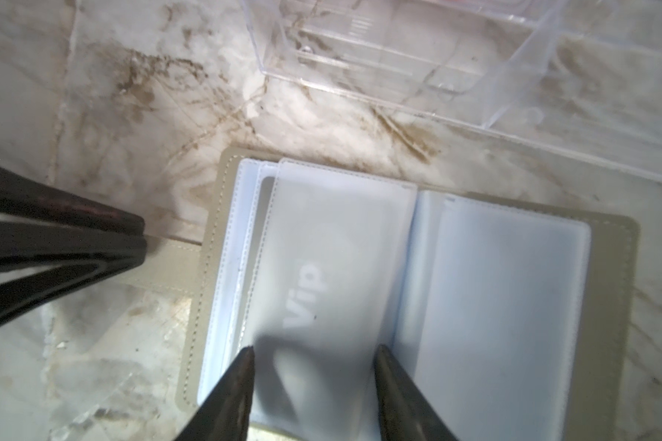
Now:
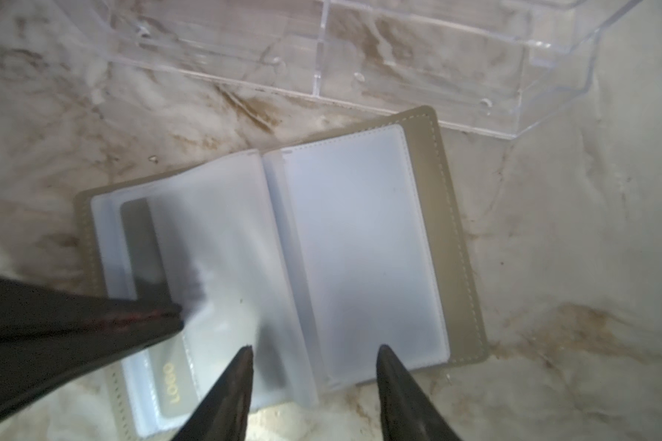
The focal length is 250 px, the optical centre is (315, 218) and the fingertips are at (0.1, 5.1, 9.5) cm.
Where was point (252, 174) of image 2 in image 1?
[399, 206]
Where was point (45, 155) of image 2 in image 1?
[196, 165]
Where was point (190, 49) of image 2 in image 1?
[349, 68]
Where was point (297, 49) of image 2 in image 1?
[465, 75]
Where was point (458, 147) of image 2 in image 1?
[649, 200]
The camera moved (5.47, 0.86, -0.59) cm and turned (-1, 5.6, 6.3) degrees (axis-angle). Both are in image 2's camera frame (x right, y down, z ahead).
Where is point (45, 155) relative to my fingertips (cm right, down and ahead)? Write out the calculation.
Same point in image 1: (196, 165)
Lens distortion: small
Corrected for the turn = (196, 165) rotated by (1, -5.6, -6.3) degrees = (158, 173)
Disparity in x = 158 − 45 = 113 px
Pixels from centre = 158 − 315 = -157 px
Depth = (focal length × move right − pixels from centre × move ahead) / disparity = (250 × 5.47 − (-157) × (-0.59)) / 113 = (1367.5 − 92.63) / 113 = 1274.87 / 113 = 11.3 cm
Right of the camera = (x − centre x) × depth / focal length = (45 − 315) × 11.3 / 250 = -12.2 cm
Down from the camera = (y − centre y) × depth / focal length = (155 − 218) × 11.3 / 250 = -2.8 cm
Offset = (right, down, depth) − fingertips = (-12.2, -2.8, 11.3) − (0.1, 5.1, 9.5) = (-12.3, -7.9, 1.8) cm
Is that point where the fingertips would close? no
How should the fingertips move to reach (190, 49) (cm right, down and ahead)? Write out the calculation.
Same point in image 1: (349, 68)
Lens distortion: small
Corrected for the turn = (349, 68) rotated by (1, -5.6, -6.3) degrees = (308, 61)
Disparity in x = 308 − 190 = 118 px
Pixels from centre = 308 − 315 = -7 px
Depth = (focal length × move right − pixels from centre × move ahead) / disparity = (250 × 5.47 − (-7) × (-0.59)) / 118 = (1367.5 − 4.13) / 118 = 1363.37 / 118 = 11.6 cm
Right of the camera ≈ -5.8 cm
Down from the camera ≈ -7.3 cm
Offset = (right, down, depth) − fingertips = (-5.8, -7.3, 11.6) − (0.1, 5.1, 9.5) = (-5.9, -12.4, 2.1) cm
Is that point where the fingertips would close? no
